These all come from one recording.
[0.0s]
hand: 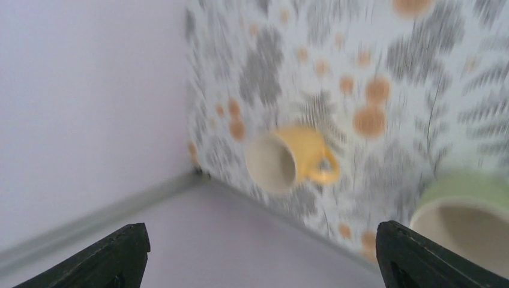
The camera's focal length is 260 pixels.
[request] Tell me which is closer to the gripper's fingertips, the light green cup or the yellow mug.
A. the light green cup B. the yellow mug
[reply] B. the yellow mug
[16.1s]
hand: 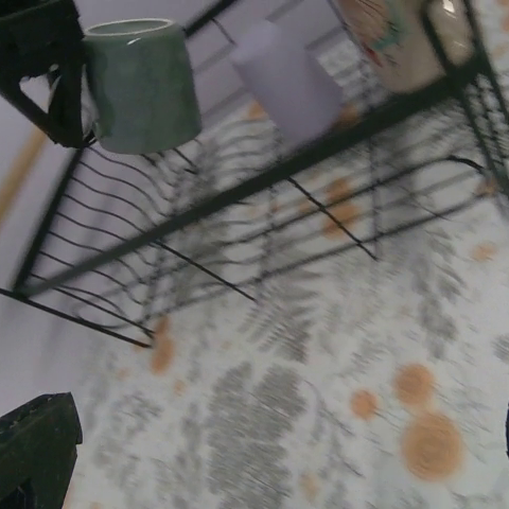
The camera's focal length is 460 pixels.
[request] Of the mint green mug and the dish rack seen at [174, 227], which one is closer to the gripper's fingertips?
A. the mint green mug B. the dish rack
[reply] B. the dish rack
